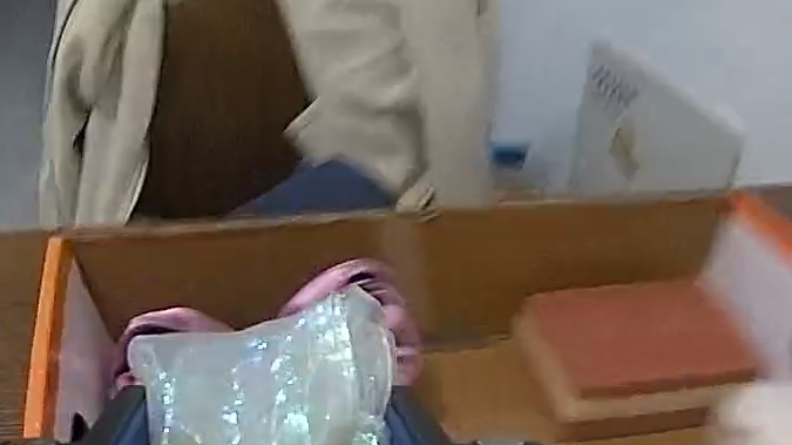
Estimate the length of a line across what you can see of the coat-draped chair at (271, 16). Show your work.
Actual size ≈ 48.4 cm
Opposite edges: (58, 27), (495, 6)
Size in the image = √((495 - 58)² + (27 - 6)²) = 438 px
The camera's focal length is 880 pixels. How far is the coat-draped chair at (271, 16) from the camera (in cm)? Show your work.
Depth = focal length · actual size / size in the image = 880 · 48.4 / 438 = 97.2 cm
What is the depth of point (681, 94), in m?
1.163
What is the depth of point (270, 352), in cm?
14.0
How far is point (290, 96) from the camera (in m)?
0.980
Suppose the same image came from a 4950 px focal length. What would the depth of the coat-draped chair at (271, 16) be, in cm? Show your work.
Depth = focal length · actual size / size in the image = 4950 · 48.4 / 438 = 547.0 cm
